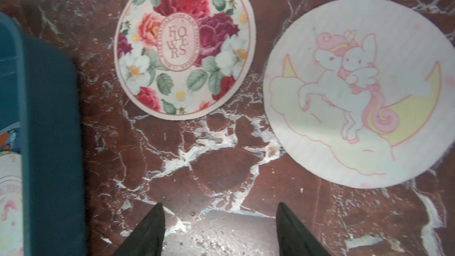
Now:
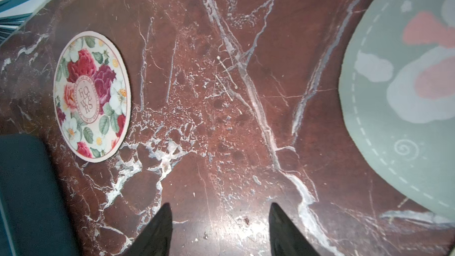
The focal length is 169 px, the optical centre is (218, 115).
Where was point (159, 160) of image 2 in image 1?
[265, 142]
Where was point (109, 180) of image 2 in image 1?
[175, 146]
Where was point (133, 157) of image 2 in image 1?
[226, 129]
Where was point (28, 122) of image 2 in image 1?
[51, 34]
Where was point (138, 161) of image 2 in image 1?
[233, 135]
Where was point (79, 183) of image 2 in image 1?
[120, 137]
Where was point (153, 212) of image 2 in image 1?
[235, 197]
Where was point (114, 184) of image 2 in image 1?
[183, 152]
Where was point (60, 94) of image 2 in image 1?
[133, 21]
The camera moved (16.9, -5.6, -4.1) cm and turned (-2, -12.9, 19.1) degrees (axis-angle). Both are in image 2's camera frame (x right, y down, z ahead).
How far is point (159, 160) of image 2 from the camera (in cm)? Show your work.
Match in image 1: (265, 142)
Lens distortion: small
With the camera's turn undone = (265, 142) rotated by (2, 12.9, -19.1) degrees = (315, 113)
Parallax in x = 315 − 159 = 156 px
Pixels from centre = 315 − 218 = 97 px
Depth = (focal length × move right − pixels from centre × move ahead) ÷ parallax = (169 × 16.9 − 97 × (-4.1)) ÷ 156 = (2856.1 − (-397.7)) ÷ 156 = 3253.8 ÷ 156 = 20.9 cm
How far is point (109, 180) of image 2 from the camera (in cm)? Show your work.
Match in image 1: (175, 146)
Lens distortion: small
With the camera's turn undone = (175, 146) rotated by (2, 12.9, -19.1) degrees = (224, 145)
Parallax in x = 224 − 109 = 115 px
Pixels from centre = 224 − 218 = 6 px
Depth = (focal length × move right − pixels from centre × move ahead) ÷ parallax = (169 × 16.9 − 6 × (-4.1)) ÷ 115 = (2856.1 − (-24.6)) ÷ 115 = 2880.7 ÷ 115 = 25.0 cm
